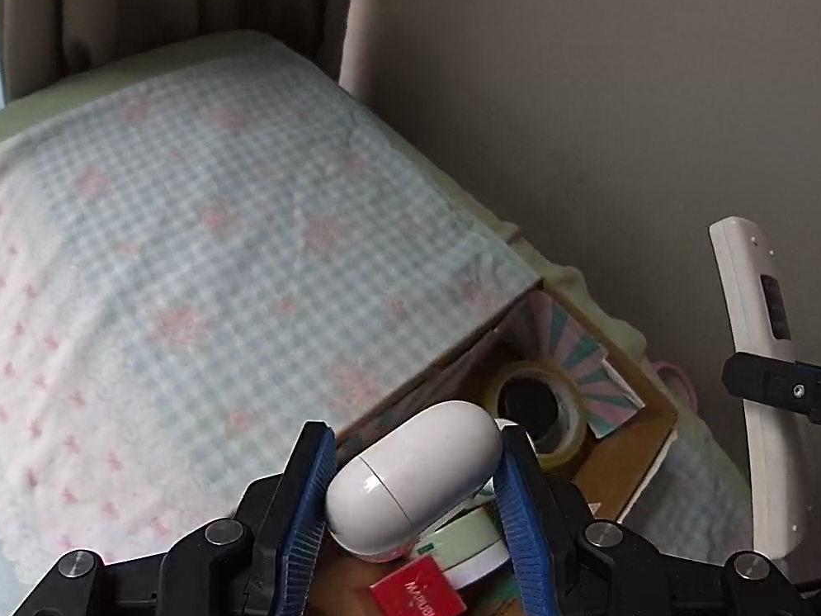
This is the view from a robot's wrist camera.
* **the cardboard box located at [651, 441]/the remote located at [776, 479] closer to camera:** remote
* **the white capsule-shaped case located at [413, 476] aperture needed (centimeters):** 2.3
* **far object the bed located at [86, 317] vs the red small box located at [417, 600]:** bed
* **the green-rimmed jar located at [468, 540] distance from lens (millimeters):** 314
